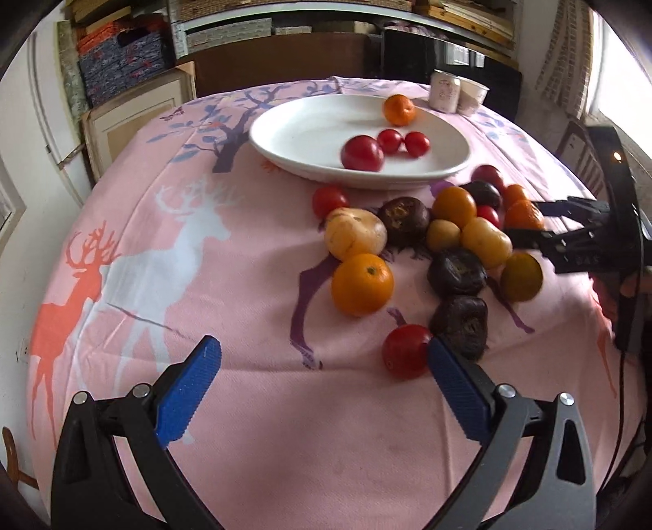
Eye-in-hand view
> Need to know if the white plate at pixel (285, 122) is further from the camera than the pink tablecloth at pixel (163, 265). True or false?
True
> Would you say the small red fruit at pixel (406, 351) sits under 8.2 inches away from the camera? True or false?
True
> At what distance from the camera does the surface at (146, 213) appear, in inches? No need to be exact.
8
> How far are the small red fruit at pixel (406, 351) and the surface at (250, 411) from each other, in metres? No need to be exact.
0.09
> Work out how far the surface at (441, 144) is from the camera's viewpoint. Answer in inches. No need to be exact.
10
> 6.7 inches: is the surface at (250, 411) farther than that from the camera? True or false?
False
